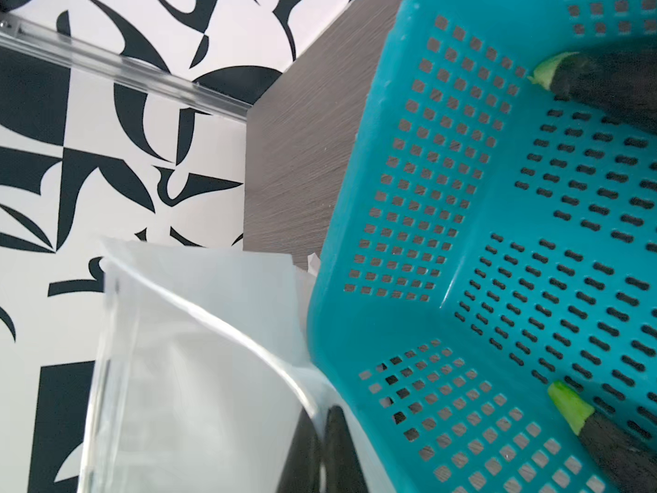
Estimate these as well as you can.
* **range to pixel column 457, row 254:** 24 centimetres
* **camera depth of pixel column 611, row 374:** 17 centimetres
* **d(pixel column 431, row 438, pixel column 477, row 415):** 4 centimetres
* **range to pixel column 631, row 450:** 15 centimetres
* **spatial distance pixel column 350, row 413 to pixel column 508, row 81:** 22 centimetres
